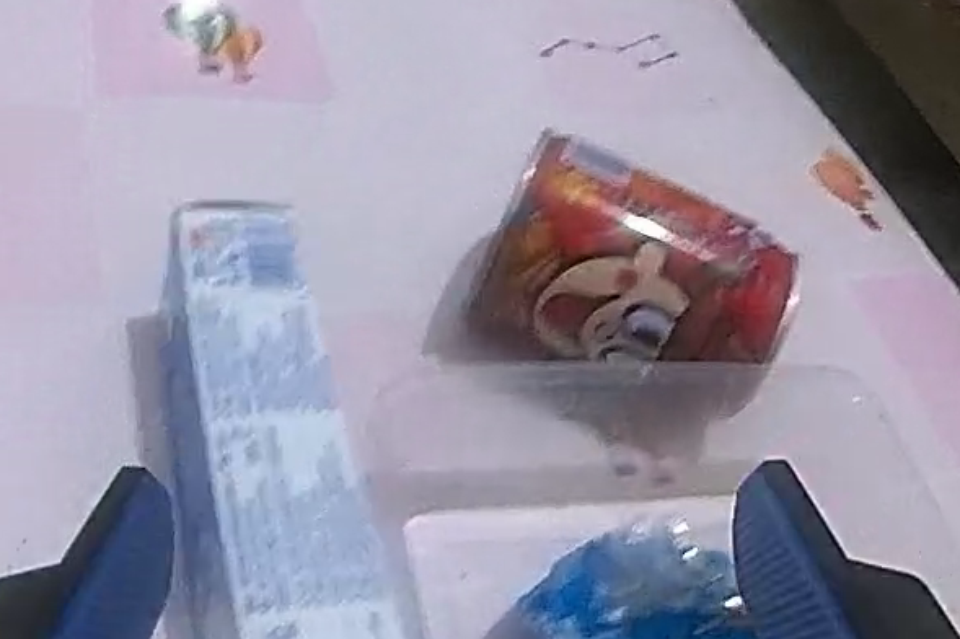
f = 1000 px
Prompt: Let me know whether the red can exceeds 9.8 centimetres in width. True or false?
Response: false

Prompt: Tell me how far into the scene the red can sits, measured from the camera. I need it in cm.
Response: roughly 28.3 centimetres

